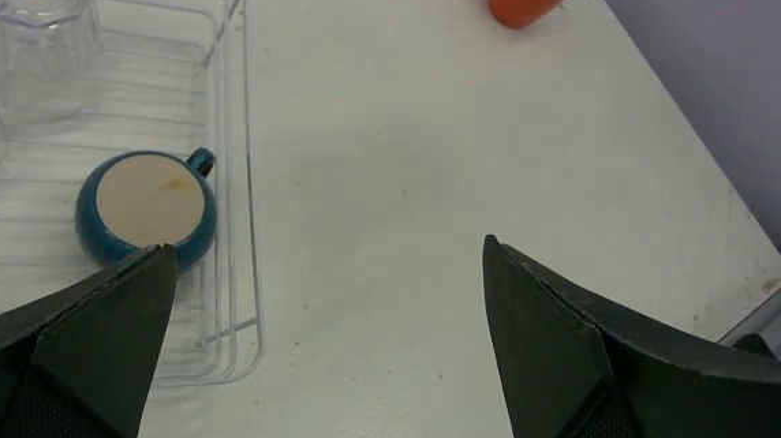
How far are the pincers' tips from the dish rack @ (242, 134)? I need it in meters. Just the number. 0.327
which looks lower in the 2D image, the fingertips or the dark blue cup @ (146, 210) The fingertips.
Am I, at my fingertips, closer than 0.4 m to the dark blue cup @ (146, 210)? Yes.
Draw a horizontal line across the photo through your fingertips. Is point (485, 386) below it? Yes.
